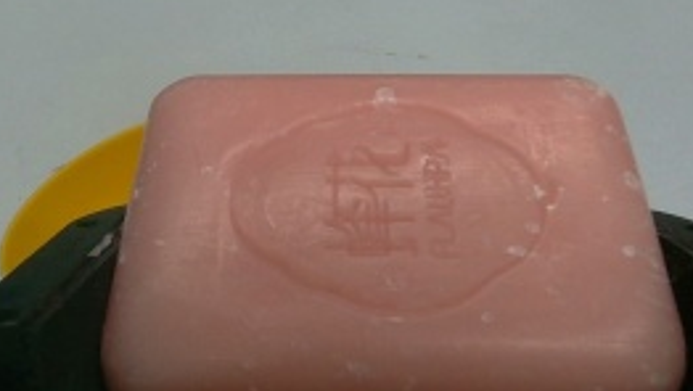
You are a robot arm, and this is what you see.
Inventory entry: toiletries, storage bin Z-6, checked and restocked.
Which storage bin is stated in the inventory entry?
The inventory entry states storage bin Z-6.
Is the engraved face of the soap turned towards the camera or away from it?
Towards the camera
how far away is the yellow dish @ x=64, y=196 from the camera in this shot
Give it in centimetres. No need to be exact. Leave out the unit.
15
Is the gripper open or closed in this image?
Open, with the jaws apart around the soap
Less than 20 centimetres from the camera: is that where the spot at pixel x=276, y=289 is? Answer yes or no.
yes
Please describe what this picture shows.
A pink bar of soap with an embossed emblem is positioned between dark gripper jaws, with part of a yellow object behind it on a pale surface.
